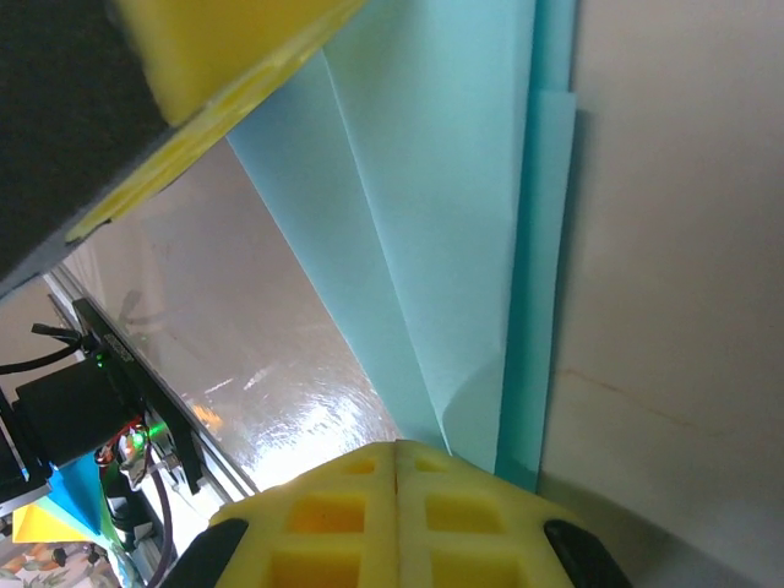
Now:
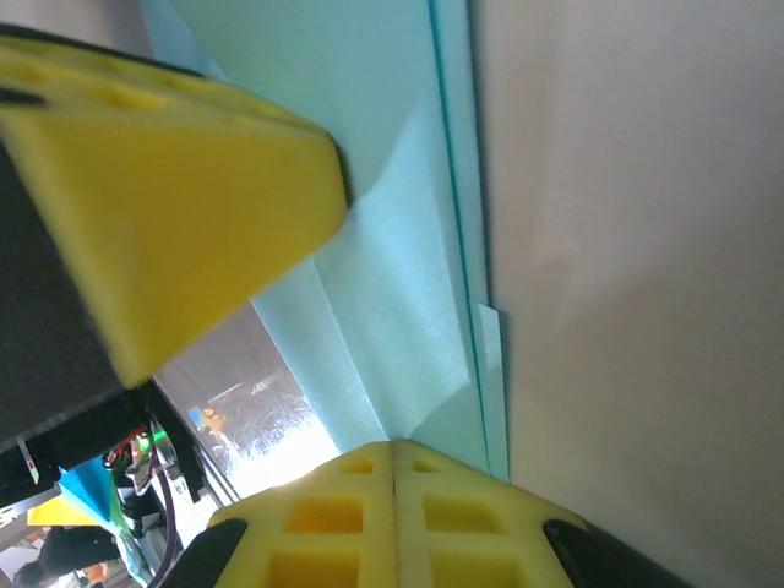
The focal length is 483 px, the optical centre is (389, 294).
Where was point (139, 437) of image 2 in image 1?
[132, 431]
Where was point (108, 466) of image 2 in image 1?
[101, 461]
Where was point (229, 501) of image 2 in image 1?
[232, 485]
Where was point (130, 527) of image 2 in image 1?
[121, 540]
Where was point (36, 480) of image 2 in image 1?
[26, 478]
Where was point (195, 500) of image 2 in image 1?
[194, 491]
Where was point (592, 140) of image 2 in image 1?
out of view
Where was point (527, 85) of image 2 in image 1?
out of view
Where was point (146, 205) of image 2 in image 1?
out of view
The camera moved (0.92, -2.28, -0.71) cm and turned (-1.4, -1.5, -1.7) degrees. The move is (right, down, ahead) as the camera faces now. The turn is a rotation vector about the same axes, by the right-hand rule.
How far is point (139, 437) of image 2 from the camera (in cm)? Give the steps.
Same point in image 1: (132, 431)
Lens distortion: small
With the camera's turn undone = (132, 431) rotated by (1.4, 1.5, 1.7) degrees = (146, 409)
Shift in y = 409 - 437 = -28 px
Pixels from centre = 409 - 294 = 115 px
Depth = (focal length * move down - pixels from centre * move ahead) / shift = (483 * (-2.28) - 115 * (-0.71)) / (-28) = (-1101.24 - (-81.65)) / (-28) = -1019.59 / (-28) = 36.4 cm
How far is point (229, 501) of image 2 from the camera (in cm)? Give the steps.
Same point in image 1: (232, 485)
Lens distortion: small
With the camera's turn undone = (232, 485) rotated by (1.4, 1.5, 1.7) degrees = (242, 466)
Shift in y = 466 - 501 = -35 px
Pixels from centre = 466 - 294 = 172 px
Depth = (focal length * move down - pixels from centre * move ahead) / shift = (483 * (-2.28) - 172 * (-0.71)) / (-35) = (-1101.24 - (-122.12)) / (-35) = -979.12 / (-35) = 28.0 cm
